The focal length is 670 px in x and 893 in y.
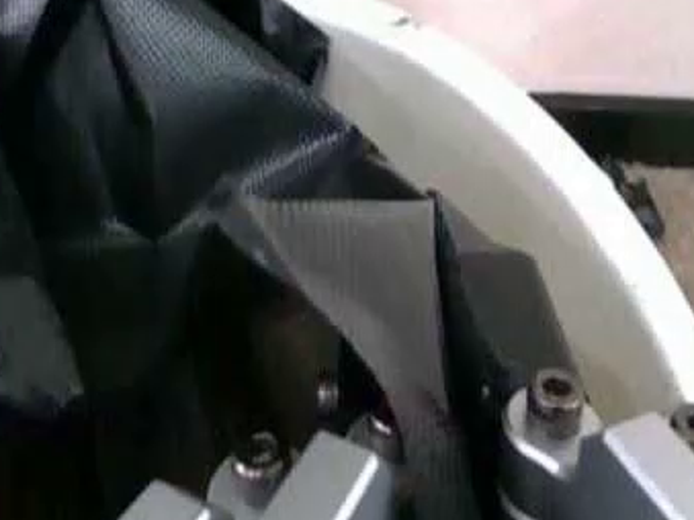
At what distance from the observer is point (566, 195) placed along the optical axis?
184 mm

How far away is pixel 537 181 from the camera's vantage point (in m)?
0.19

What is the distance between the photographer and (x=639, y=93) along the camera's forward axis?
0.48m

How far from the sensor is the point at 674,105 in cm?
48.3

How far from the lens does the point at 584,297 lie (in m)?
0.18

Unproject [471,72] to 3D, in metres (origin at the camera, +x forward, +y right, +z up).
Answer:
(0.200, 0.038, 0.043)

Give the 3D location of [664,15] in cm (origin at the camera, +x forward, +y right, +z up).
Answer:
(43.2, 21.1, 12.2)

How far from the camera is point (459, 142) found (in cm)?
20.2

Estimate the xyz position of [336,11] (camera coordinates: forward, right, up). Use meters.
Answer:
(0.207, -0.003, 0.059)

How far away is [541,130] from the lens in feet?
0.63

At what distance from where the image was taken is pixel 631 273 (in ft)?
0.57

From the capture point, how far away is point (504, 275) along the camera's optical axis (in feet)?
0.38
